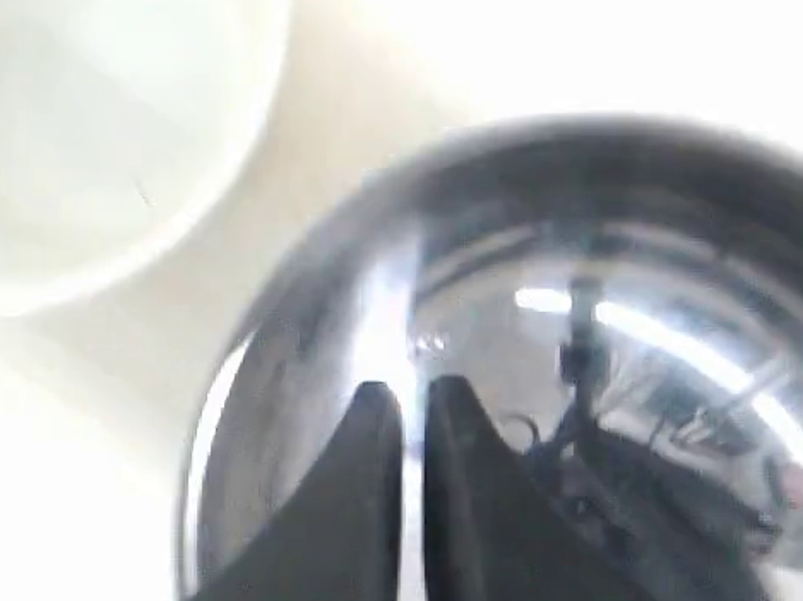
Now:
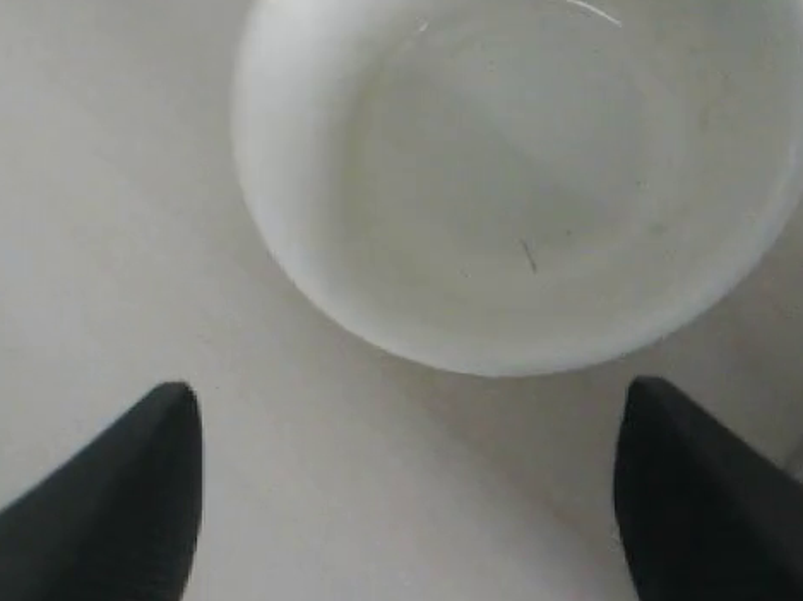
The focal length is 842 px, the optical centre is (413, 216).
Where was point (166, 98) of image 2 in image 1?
out of view
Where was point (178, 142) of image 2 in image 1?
out of view
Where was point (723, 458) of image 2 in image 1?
on the gripper
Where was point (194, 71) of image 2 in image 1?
out of view
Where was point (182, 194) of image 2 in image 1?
out of view
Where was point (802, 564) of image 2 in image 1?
on the gripper
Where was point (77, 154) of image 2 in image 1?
out of view
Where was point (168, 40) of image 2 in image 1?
out of view
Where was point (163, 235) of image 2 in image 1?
out of view
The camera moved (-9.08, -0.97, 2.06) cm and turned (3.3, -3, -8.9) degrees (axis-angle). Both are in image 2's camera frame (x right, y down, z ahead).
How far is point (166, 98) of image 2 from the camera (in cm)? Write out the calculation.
Match in image 1: out of view, so can't triangulate
Estimated depth ≈ 26.2 cm
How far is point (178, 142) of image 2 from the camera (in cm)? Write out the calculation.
Match in image 1: out of view, so can't triangulate
Estimated depth ≈ 25.7 cm
